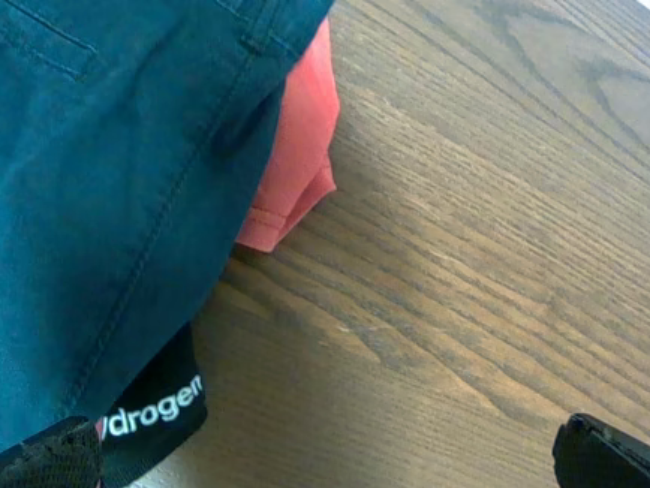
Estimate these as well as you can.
From the current fingertip position, the pocket at [29, 27] is reached by moving 115 mm left, 75 mm up and 135 mm forward.
The horizontal offset in the image from the tool tip to the navy garment at [62, 120] is 98 mm left.
Per the wrist feed, pointing the jaws at the navy garment at [62, 120] needs a move up.
Relative to the camera, the navy garment at [62, 120] sits at a depth of 177 mm.
